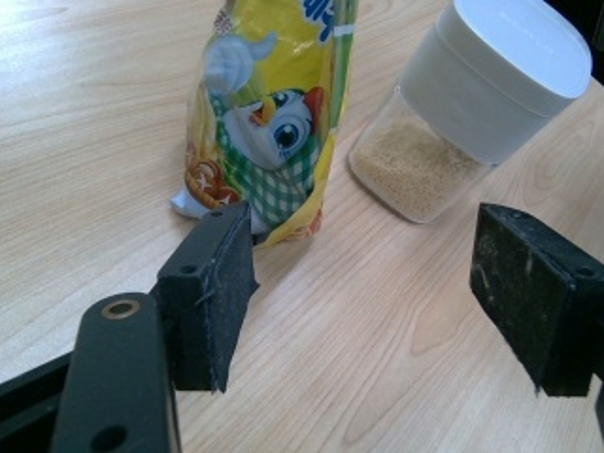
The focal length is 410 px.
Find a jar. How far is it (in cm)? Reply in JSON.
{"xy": [499, 65], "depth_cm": 17.5}
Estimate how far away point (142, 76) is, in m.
0.240
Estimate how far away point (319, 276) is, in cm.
21.7
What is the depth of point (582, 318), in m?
0.071
